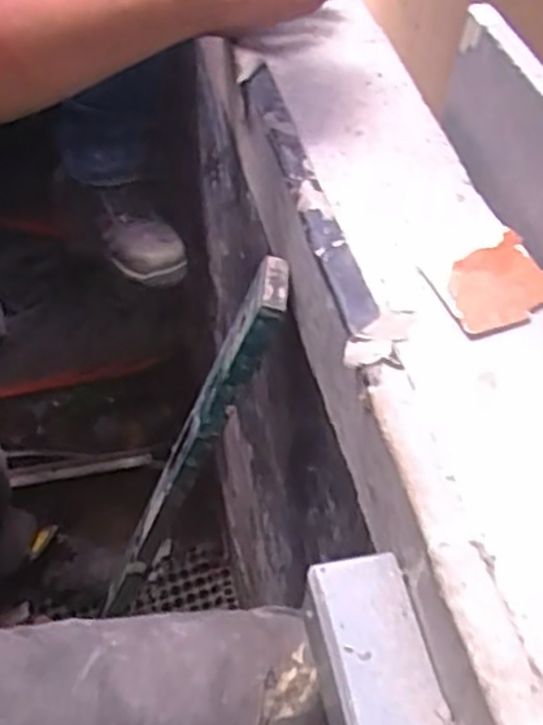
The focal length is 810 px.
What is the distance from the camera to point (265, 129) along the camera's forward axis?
0.68 meters

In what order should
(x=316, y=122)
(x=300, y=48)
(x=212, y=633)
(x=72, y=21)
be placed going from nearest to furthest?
(x=72, y=21) → (x=212, y=633) → (x=316, y=122) → (x=300, y=48)

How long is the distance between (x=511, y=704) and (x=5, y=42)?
1.412 ft

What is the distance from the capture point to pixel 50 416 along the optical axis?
73.85 inches

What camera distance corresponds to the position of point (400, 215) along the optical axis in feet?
2.01

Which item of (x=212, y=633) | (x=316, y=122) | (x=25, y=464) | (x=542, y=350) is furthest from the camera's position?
(x=25, y=464)

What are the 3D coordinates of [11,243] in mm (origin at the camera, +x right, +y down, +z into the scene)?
(-483, -223, 1513)

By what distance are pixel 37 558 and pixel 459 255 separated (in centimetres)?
112.8

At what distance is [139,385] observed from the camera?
1835mm

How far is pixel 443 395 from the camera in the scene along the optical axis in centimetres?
50.4

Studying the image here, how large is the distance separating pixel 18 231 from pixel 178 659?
1.08 meters

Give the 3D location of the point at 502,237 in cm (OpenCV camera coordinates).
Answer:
(17.1, -9.3, 58.8)

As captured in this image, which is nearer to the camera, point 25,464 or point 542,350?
point 542,350

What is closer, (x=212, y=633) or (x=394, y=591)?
(x=394, y=591)

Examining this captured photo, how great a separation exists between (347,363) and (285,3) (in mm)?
268

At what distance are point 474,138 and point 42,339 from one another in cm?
139.3

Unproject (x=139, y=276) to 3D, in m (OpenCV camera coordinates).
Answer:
(-0.192, -0.128, 1.187)

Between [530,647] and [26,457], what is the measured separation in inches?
58.69

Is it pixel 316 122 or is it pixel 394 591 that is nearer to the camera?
pixel 394 591

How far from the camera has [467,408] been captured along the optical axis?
0.50 m

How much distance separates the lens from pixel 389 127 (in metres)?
0.67

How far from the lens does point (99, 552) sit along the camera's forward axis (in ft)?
5.11

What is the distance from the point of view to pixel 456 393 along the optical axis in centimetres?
50.4
